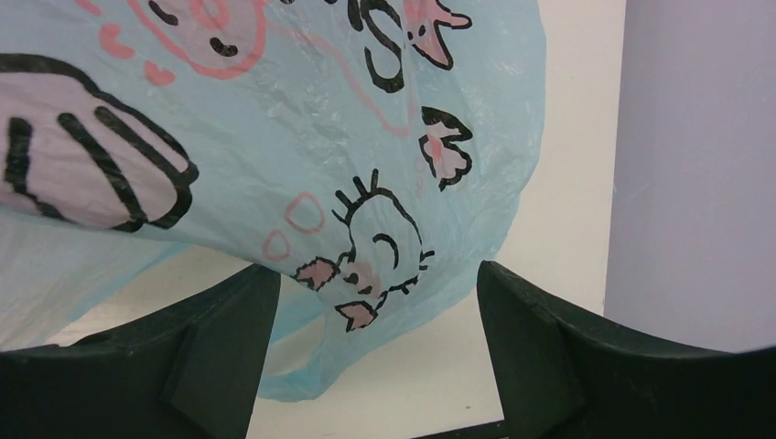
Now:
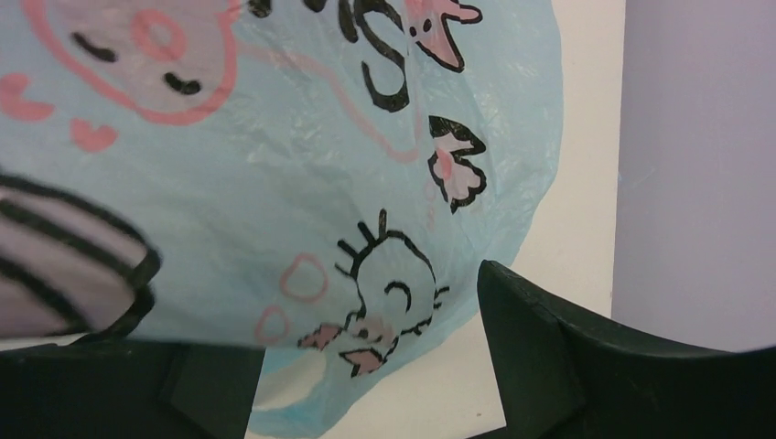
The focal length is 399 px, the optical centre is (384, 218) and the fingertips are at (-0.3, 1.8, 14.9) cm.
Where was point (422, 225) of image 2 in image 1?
[411, 191]
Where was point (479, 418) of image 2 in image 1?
[469, 411]
